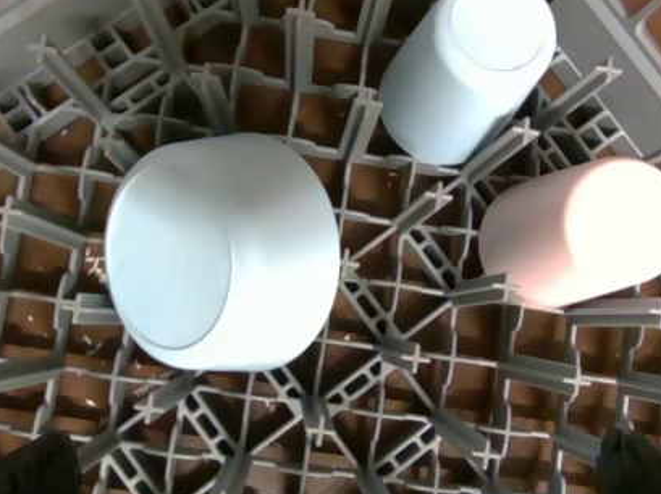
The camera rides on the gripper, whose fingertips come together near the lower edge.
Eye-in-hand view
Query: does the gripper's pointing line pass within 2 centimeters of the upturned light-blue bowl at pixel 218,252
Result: No.
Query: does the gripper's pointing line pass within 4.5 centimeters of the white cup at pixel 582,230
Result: No.
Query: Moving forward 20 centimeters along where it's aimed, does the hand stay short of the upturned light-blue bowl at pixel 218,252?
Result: No.
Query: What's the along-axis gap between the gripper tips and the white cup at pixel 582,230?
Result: 141 millimeters.
